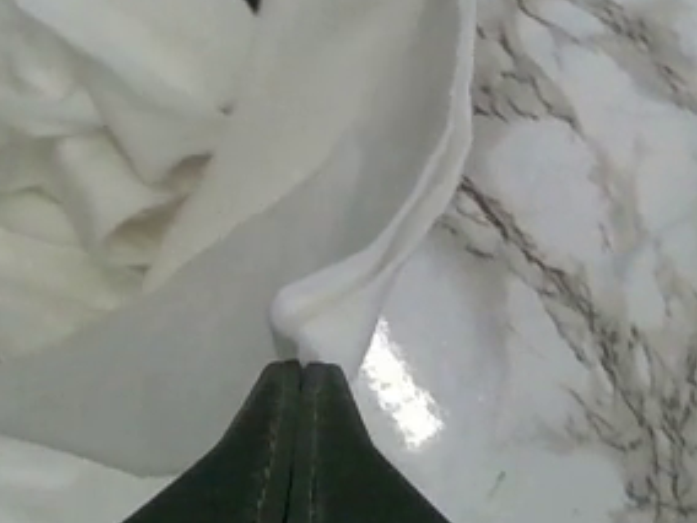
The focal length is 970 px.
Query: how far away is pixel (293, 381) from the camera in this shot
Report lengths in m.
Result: approximately 0.136 m
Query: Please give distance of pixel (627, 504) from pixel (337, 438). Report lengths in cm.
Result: approximately 33.3 cm
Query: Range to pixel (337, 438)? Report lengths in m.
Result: approximately 0.111 m
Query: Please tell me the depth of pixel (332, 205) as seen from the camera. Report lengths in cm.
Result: approximately 24.2 cm
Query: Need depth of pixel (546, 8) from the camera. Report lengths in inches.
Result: approximately 14.9 in
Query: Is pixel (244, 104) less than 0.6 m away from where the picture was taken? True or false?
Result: true
